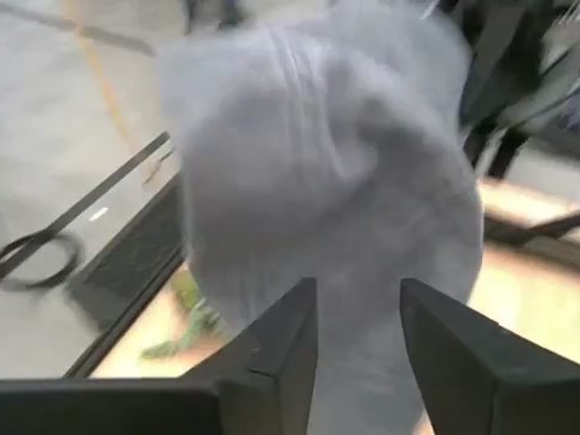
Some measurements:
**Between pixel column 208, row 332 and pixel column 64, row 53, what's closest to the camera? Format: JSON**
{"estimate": "pixel column 208, row 332"}

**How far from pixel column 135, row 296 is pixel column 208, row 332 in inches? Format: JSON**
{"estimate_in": 5.1}

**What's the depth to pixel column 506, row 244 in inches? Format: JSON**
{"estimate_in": 26.9}

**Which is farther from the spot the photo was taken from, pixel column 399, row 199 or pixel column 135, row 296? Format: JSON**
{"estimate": "pixel column 135, row 296"}

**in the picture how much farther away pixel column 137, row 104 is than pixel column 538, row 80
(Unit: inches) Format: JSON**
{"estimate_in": 95.6}

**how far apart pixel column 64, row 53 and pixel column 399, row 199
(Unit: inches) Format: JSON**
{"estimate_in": 144.0}

